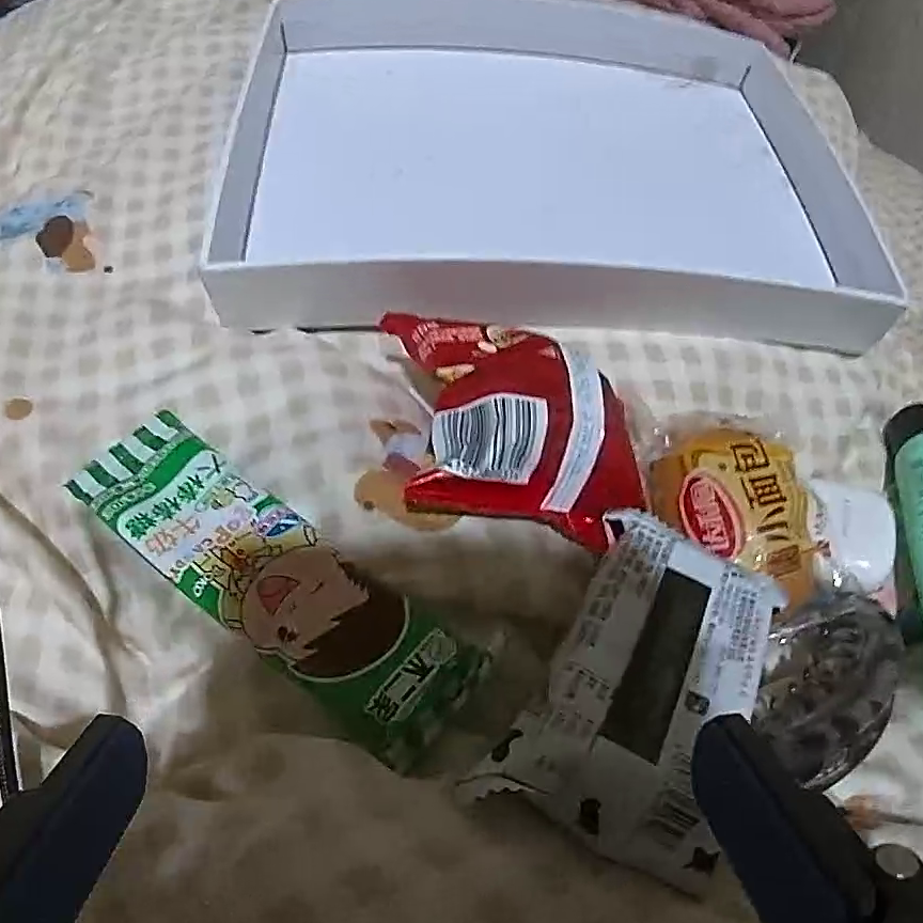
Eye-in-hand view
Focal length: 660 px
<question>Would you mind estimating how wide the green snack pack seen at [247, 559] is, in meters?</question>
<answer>About 0.032 m</answer>
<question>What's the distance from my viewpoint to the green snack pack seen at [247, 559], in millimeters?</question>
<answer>About 159 mm</answer>
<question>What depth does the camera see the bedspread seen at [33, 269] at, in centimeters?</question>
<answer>About 19.0 cm</answer>
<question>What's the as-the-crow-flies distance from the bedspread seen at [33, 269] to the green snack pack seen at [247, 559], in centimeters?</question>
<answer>About 14.0 cm</answer>
